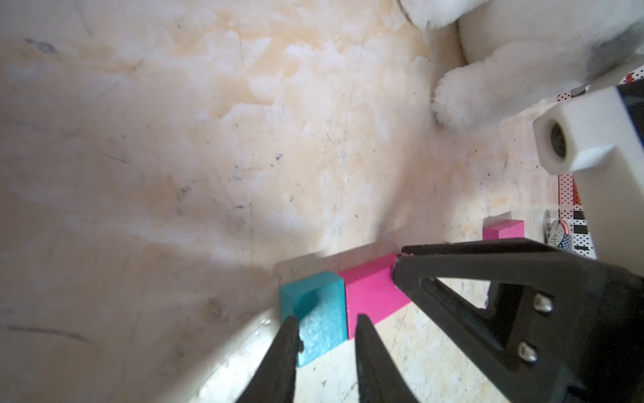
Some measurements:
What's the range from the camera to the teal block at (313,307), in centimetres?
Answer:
approx. 10.2 centimetres
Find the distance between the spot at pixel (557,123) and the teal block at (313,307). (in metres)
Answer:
approx. 0.147 metres
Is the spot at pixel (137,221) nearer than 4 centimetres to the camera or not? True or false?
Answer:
false
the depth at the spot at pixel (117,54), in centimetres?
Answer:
approx. 7.4 centimetres
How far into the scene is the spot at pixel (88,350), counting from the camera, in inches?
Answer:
approx. 2.8 inches
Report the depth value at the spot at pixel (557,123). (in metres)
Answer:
approx. 0.112 metres
